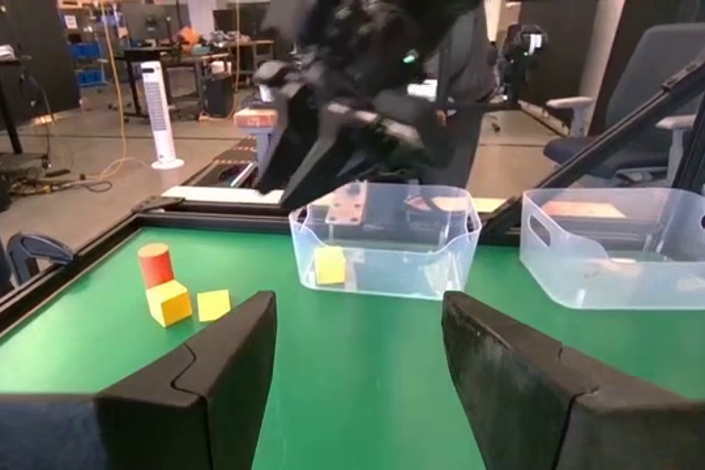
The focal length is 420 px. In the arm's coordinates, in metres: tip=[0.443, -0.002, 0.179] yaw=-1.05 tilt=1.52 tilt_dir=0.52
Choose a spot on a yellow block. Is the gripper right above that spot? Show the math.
Yellow block: pixel (328, 265)
Going straight down, the gripper lands: below the image
Gap right in the image: about -0.011 m
Gap up in the image: about 0.303 m
Image right, in the arm's axes = (cos(yaw), sin(yaw)) = (cos(-1.05), sin(-1.05)) = (0.498, -0.867)
Image up, in the arm's axes = (-sin(yaw), cos(yaw)) = (0.867, 0.498)
Move = gap right * image right + gap up * image up = -0.011 * (0.498, -0.867) + 0.303 * (0.867, 0.498) = (0.257, 0.160) m
Target = tip + move = (0.443, -0.002) + (0.257, 0.160) = (0.700, 0.158) m
Length of the move = sqrt(0.257^2 + 0.160^2) = 0.303 m
Lined up (within 0.02 m)? 0.303 >= 0.02, so no
